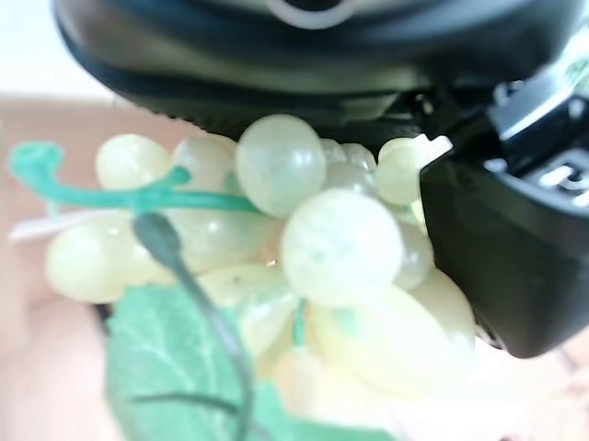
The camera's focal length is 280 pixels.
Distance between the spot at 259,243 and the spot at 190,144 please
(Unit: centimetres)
About 3.2 cm.
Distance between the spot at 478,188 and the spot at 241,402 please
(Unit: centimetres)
About 7.8 cm.
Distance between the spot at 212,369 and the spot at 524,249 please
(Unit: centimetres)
About 8.0 cm.
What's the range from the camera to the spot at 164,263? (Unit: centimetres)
About 7.4 cm.
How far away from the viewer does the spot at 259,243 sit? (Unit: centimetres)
About 8.0 cm.
